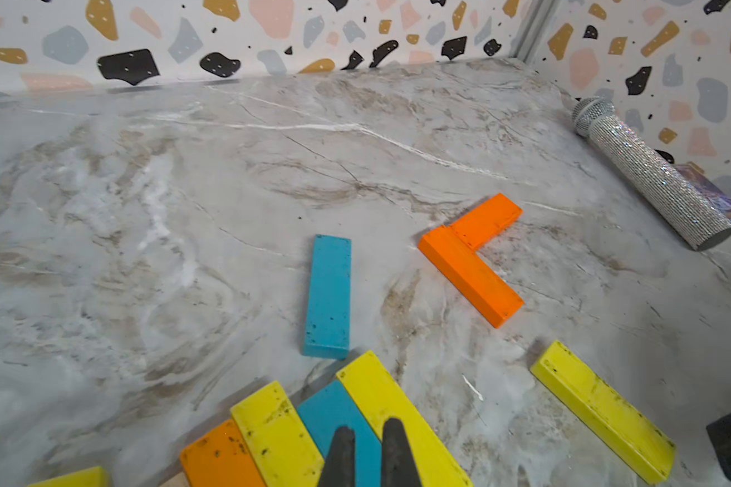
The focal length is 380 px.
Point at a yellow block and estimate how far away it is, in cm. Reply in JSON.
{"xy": [596, 403], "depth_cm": 24.7}
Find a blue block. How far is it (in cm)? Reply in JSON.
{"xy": [329, 280], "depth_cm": 27.0}
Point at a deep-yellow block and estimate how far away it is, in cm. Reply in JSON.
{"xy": [284, 452], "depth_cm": 19.4}
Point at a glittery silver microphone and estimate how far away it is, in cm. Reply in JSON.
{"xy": [700, 222], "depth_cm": 39.0}
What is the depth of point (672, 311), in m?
0.336
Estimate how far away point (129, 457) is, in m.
0.192
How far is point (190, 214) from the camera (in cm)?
30.2
